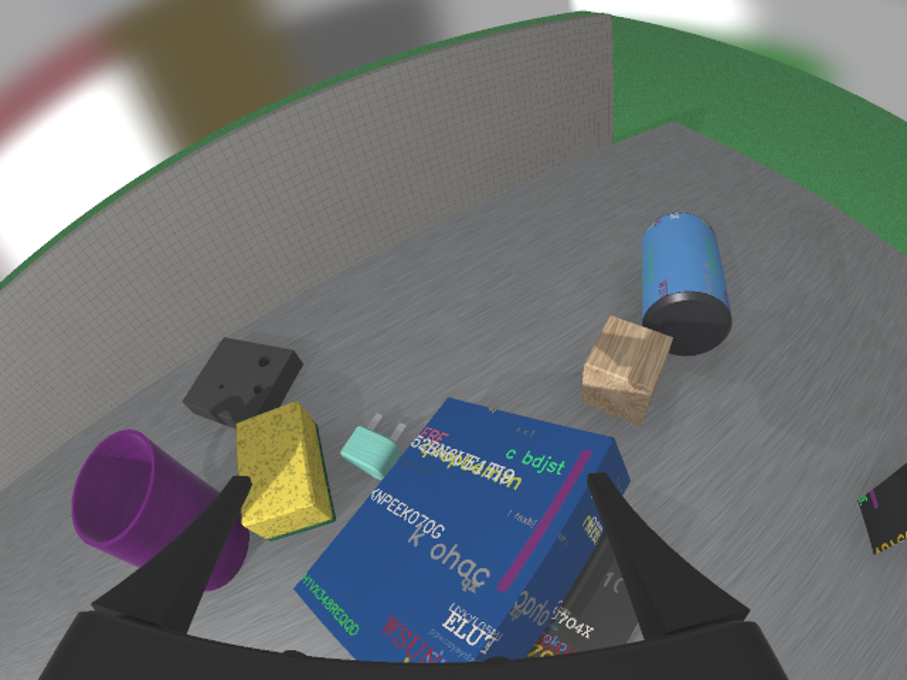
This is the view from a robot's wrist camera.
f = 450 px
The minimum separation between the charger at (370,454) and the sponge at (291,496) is 20 mm.
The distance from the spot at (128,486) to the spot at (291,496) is 139 mm.
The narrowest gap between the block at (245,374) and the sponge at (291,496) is 6 mm.
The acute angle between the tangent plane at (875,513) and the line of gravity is 0°.
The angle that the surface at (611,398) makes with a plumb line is 0°.
